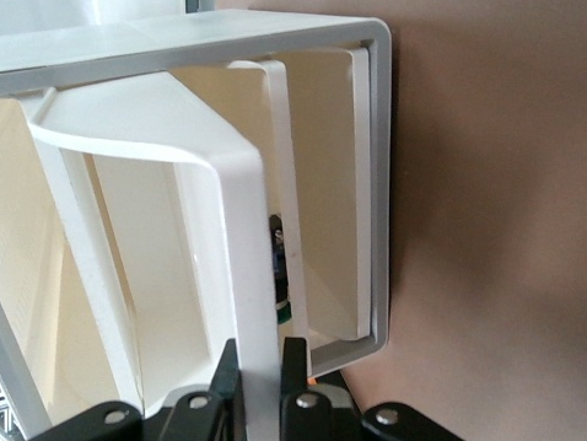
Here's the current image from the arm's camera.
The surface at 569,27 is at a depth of 20.0 centimetres.
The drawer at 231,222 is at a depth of 12.6 centimetres.
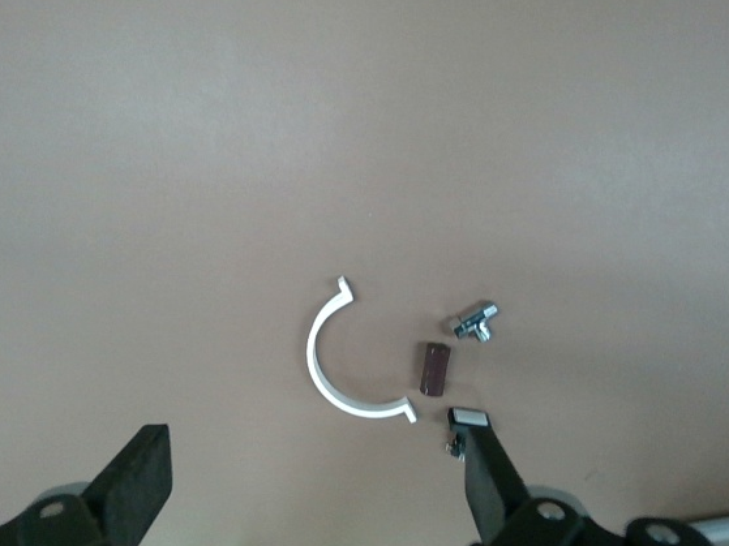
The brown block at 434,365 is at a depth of 61.5 centimetres.
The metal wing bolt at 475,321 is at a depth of 61.0 centimetres.
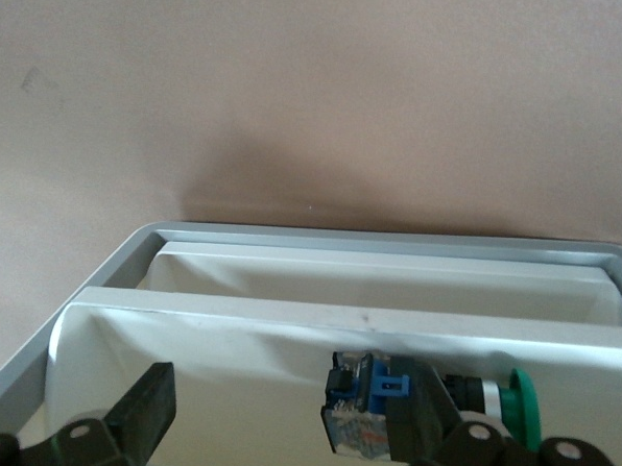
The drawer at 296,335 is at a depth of 16.5 centimetres.
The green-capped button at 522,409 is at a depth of 14.2 centimetres.
